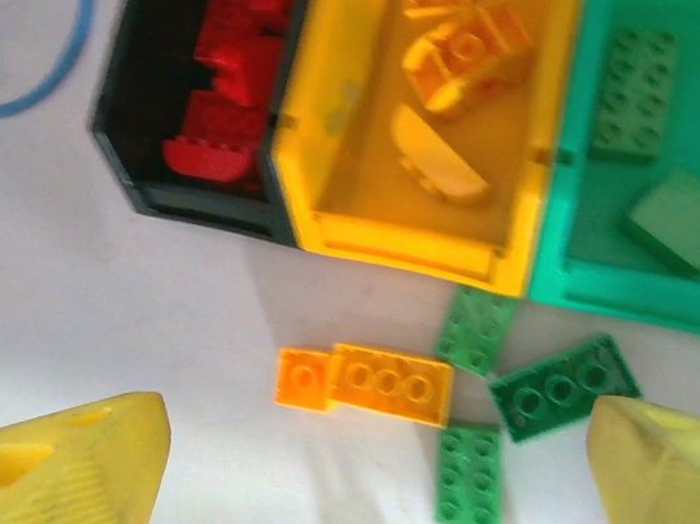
Query: Is the yellow bin @ (401, 247) positioned less than 10 inches from the arm's fingertips? True or false?
Result: True.
Query: Is the green bin @ (585, 285) positioned less than 8.1 inches from the arm's fingertips? True or false?
Result: True.
Query: Is the black bin @ (194, 200) positioned less than 17 inches from the arm's fingertips? True or false?
Result: True.
